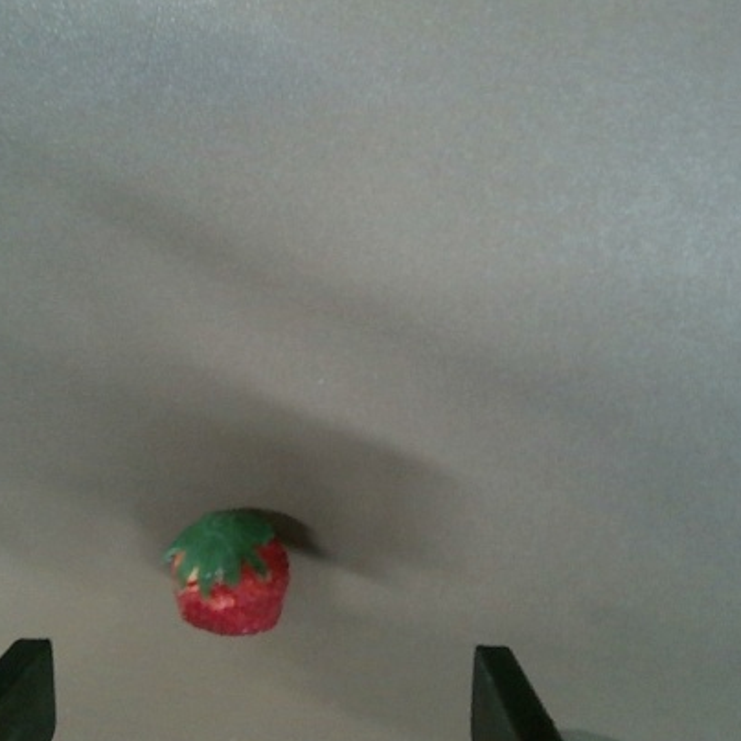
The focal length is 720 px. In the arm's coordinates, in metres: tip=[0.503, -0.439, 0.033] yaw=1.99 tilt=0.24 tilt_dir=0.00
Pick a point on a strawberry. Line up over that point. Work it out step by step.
Strawberry: at (227, 559)
Going straight down, the gripper lands at: (279, 623)
Error right in the picture ≈ -0.012 m
Error up in the picture ≈ 0.020 m
Picture right, in the arm's axes = (cos(yaw), sin(yaw)) = (cos(1.99), sin(1.99)) = (-0.407, 0.913)
Picture up, in the arm's axes = (-sin(yaw), cos(yaw)) = (-0.913, -0.407)
Move = error right · picture right + error up · picture up = -0.012 · (-0.407, 0.913) + 0.020 · (-0.913, -0.407) = (-0.013, -0.019) m
Goal = tip + move = (0.503, -0.439) + (-0.013, -0.019) = (0.490, -0.458) m
Length of the move = √((-0.013)² + (-0.019)²) = 0.023 m
Lined up before the move (within 0.02 m)? 0.023 ≥ 0.02, so no
